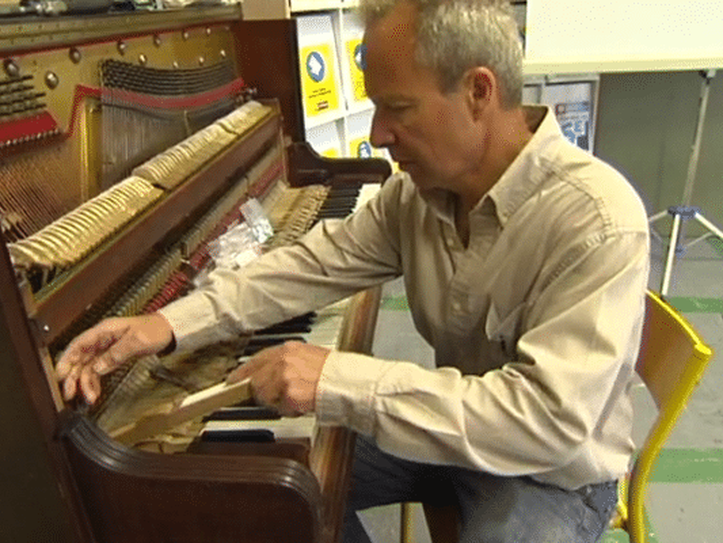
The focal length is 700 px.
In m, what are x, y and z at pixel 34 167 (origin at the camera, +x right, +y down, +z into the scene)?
(-0.52, -0.16, 1.10)

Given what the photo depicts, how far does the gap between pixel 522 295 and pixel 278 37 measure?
1336 millimetres

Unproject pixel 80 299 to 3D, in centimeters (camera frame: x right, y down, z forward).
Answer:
(-36, 4, 89)

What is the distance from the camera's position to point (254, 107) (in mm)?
2057

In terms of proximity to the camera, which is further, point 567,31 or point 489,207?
point 567,31

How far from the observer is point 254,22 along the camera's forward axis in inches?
82.5

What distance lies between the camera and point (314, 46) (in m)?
3.26

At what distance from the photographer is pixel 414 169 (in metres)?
1.11

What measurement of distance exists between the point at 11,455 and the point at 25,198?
446mm

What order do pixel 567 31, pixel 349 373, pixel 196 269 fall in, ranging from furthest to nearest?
1. pixel 567 31
2. pixel 196 269
3. pixel 349 373

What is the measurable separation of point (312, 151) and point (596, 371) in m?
1.52

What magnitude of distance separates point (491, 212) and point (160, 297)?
616mm

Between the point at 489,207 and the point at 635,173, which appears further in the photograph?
the point at 635,173

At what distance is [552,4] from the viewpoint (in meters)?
3.53

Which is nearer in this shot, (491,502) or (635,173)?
(491,502)

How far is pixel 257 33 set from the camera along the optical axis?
2111 millimetres

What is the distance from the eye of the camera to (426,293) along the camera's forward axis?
4.08 feet

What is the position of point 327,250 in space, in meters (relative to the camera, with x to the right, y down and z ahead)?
(-0.07, -0.04, 1.40)

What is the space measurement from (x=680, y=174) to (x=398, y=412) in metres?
3.71

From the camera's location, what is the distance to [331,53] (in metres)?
3.43

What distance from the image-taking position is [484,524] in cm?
116

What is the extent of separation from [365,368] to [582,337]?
0.96 feet

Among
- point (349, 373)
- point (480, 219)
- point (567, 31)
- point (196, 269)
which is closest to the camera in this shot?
point (349, 373)
